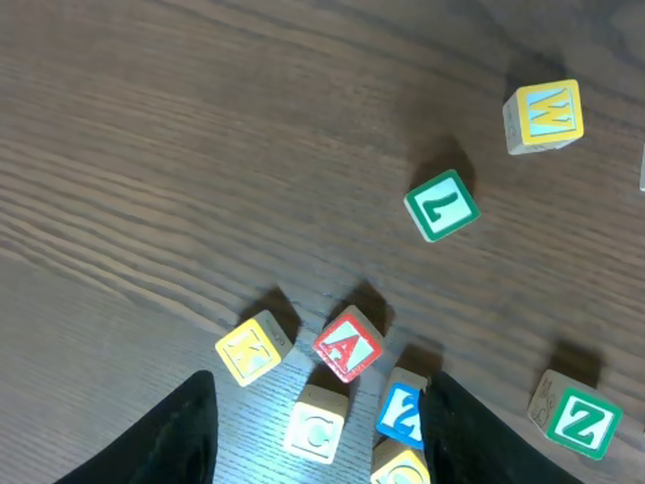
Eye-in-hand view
Check the distance from my fingertips to the yellow-faced cube seen at (253,348).
About 162 millimeters
To center the gripper on the block seen at (575,417), go left or right?
Right
Distance from the jaw tips to the block seen at (575,417) along the approach axis?
About 90 millimeters
What side-to-side motion aligns the claw with the wooden cube seen at (319,414)?
3 millimeters right
find the forward offset of the wooden cube seen at (319,414) from the fingertips along the approach axis
About 106 millimeters
